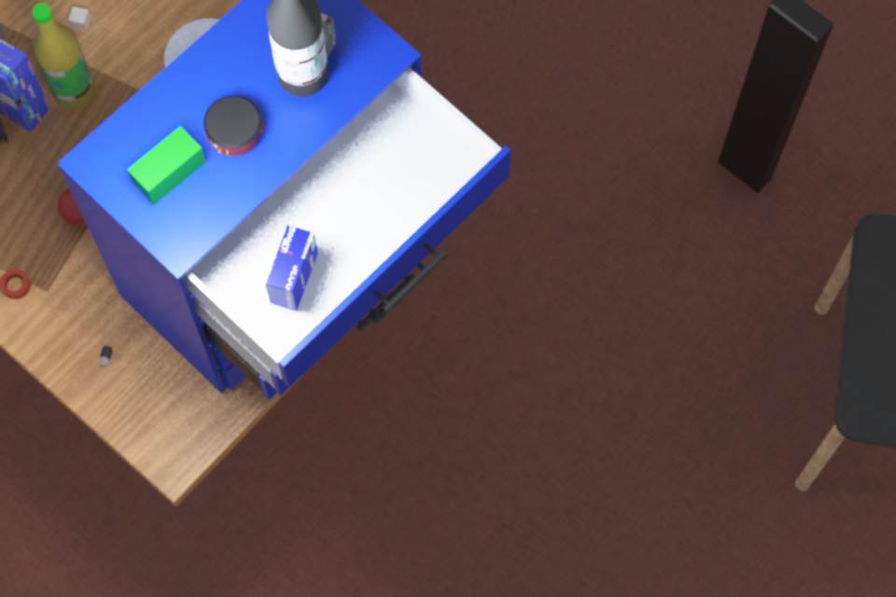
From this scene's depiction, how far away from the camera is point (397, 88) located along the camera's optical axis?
9.722ft

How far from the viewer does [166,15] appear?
11.543 ft

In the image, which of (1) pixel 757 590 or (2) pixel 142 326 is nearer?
(2) pixel 142 326

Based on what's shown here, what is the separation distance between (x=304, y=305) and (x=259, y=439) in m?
1.097

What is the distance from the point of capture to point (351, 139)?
293.4cm

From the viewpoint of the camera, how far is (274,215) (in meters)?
2.891

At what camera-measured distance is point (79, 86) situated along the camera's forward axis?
3383mm

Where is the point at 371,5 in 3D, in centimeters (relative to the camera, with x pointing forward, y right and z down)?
(422.5, -16.7, -64.6)

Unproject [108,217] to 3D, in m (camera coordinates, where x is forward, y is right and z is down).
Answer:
(2.809, -0.496, -0.118)

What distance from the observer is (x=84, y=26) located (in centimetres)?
349.1

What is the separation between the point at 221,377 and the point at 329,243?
48.1 centimetres

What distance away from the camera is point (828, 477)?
3.864 meters

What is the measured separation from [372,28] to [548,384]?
124.4cm

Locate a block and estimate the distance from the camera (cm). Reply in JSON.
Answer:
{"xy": [166, 165], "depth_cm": 274.2}

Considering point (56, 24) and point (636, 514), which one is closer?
point (56, 24)

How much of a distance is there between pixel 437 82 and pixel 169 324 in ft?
4.021

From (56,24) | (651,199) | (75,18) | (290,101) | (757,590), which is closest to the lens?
(290,101)

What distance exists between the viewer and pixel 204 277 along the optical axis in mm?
2858
